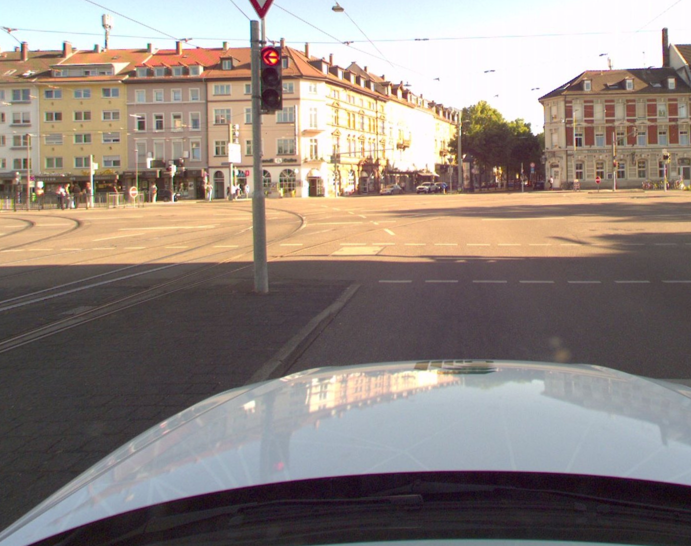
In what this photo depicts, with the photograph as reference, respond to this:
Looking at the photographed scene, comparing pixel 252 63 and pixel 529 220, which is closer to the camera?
pixel 252 63

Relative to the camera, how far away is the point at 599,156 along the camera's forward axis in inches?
2000

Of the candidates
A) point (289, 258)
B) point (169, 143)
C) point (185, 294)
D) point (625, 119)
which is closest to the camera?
point (185, 294)

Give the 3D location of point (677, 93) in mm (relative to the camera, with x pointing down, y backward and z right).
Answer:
(-19744, -46990, 38065)

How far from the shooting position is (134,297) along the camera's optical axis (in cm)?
694

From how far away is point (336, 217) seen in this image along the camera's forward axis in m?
19.5

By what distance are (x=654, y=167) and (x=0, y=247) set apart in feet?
189

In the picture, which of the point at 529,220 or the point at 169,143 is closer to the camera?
the point at 529,220

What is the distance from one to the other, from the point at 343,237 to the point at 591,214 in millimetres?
10117

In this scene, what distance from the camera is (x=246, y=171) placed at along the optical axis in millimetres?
60071

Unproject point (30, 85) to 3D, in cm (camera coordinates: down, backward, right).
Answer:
(-2258, -6394, -3681)

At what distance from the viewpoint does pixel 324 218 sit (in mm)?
19106

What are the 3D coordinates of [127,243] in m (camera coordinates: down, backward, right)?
(-0.86, -13.57, -5.23)

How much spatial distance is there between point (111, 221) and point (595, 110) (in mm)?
50059

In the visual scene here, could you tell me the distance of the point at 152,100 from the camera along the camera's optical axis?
61.8 meters

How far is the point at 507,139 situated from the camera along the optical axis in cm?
6331

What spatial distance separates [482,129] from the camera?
63.1 meters

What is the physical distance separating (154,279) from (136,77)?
62899 mm

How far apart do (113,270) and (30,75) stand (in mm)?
69847

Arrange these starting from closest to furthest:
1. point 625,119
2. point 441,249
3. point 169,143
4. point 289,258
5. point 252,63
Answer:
point 252,63 → point 289,258 → point 441,249 → point 625,119 → point 169,143

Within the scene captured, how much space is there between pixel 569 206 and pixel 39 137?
6581 cm

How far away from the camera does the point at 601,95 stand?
4927 centimetres

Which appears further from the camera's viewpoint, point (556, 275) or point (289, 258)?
point (289, 258)
